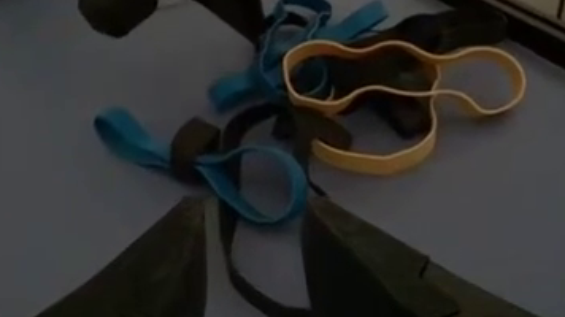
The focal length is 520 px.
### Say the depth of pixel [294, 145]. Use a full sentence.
The camera is separated from pixel [294, 145] by 32.6 cm.

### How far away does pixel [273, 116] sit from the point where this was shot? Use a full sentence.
Pixel [273, 116] is at a depth of 34.9 cm.

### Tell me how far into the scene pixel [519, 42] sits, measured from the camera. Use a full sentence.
The camera's distance to pixel [519, 42] comes out to 39.5 cm.

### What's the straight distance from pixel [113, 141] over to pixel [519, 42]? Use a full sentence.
The 3D distance between pixel [113, 141] and pixel [519, 42] comes to 29.8 cm.

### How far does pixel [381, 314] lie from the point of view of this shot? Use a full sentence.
The camera's distance to pixel [381, 314] comes out to 7.2 cm.

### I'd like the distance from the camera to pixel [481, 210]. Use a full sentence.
Looking through the camera, pixel [481, 210] is about 29.5 cm away.

